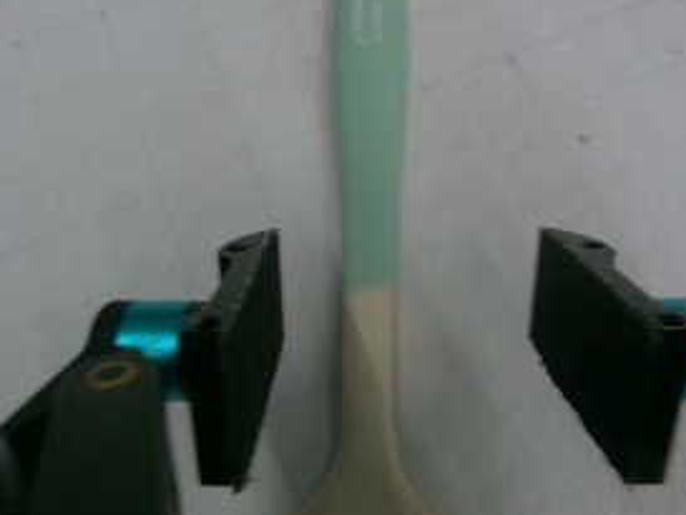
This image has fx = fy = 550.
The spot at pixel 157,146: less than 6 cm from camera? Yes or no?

No

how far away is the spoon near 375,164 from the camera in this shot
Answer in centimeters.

13.1 cm

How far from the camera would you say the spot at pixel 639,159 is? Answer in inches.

5.0 in

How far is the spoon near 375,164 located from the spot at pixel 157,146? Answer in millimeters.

56 mm

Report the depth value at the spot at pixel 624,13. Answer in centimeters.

13.6 cm

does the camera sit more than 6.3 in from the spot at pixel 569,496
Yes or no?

No

